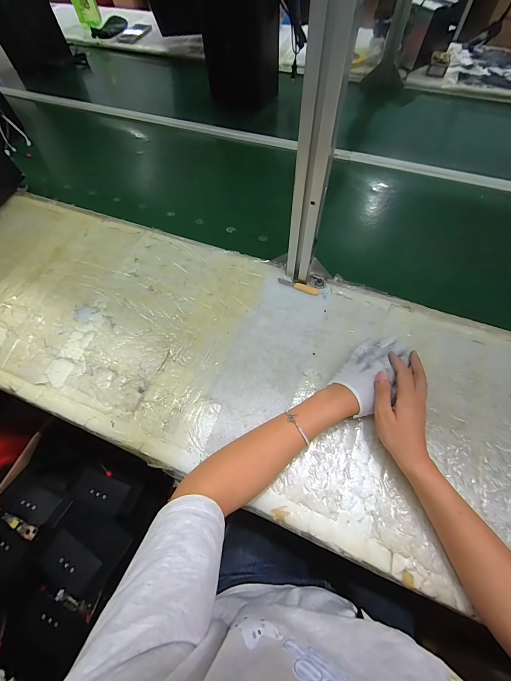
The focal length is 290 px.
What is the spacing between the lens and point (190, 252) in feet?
1.998

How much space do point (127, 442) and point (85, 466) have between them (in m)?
0.427

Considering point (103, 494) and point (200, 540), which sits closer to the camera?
point (200, 540)

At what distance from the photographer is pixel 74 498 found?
716mm

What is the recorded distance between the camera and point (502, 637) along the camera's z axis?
30.5 cm

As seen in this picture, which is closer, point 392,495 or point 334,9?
point 334,9

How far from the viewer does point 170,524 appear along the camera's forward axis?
297 millimetres

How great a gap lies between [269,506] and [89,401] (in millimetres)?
326

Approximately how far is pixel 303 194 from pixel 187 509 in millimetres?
422

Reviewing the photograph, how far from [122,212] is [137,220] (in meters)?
0.052

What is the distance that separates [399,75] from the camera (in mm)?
884

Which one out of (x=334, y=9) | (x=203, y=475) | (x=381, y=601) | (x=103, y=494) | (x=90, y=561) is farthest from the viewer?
(x=103, y=494)

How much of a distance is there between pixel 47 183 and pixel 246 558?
100.6 cm

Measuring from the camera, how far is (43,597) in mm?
625

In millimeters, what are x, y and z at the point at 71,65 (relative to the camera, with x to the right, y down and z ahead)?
(-738, -1107, 1151)

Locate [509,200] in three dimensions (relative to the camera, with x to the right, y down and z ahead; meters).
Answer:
(0.616, -0.342, 0.696)

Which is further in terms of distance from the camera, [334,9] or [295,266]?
[295,266]

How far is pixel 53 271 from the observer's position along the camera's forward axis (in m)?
0.607

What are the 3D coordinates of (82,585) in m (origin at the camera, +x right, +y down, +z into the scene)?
(-0.373, 0.528, 0.616)

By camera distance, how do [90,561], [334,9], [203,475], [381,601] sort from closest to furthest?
[334,9] → [203,475] → [381,601] → [90,561]

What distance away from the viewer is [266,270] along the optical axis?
0.573m

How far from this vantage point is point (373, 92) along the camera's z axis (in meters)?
0.947

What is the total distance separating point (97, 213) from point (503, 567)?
92.8 cm
